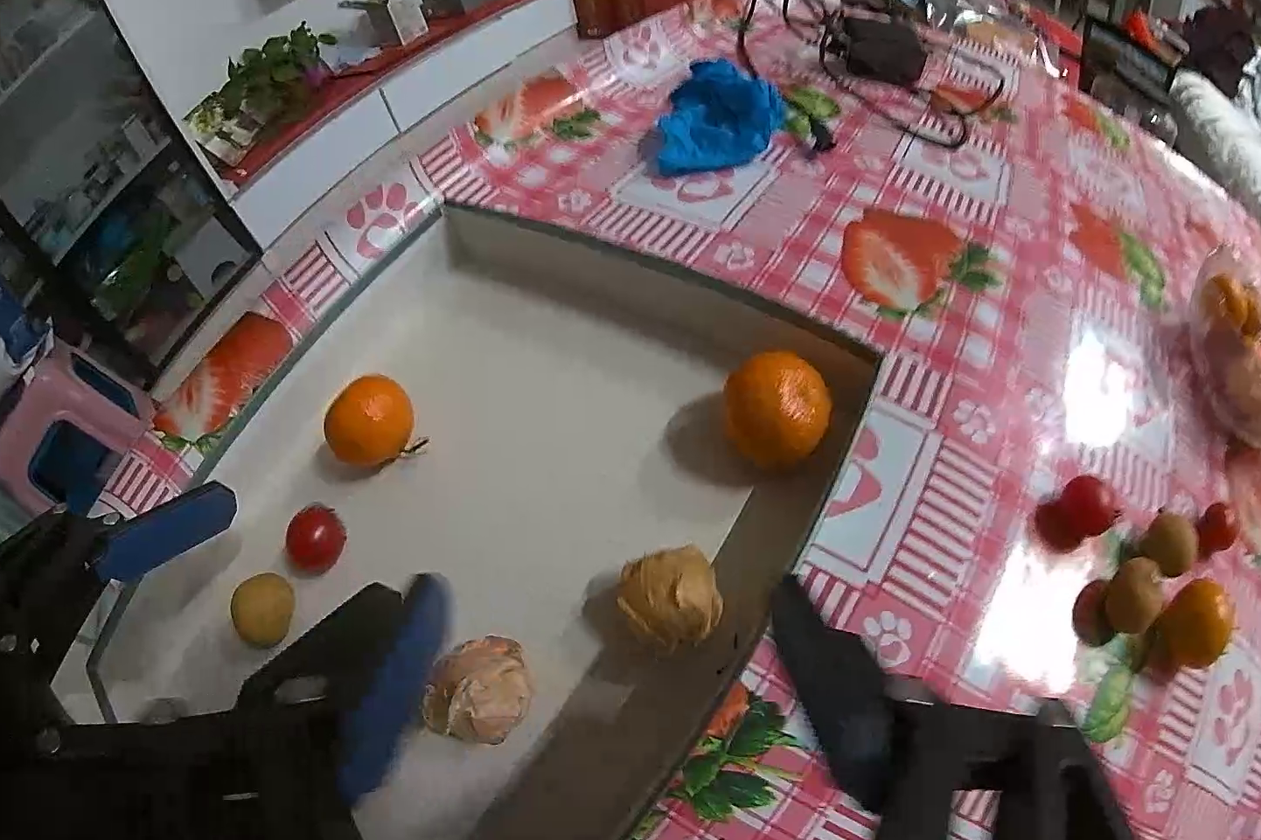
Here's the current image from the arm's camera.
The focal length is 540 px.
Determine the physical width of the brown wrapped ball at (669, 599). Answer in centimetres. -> Looks like 2.8 cm.
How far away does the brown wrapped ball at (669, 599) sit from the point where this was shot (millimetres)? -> Maybe 139 mm.
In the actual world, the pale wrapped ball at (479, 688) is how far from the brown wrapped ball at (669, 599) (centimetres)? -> My estimate is 5.6 cm.
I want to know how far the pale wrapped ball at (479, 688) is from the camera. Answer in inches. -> I'd say 5.0 in.
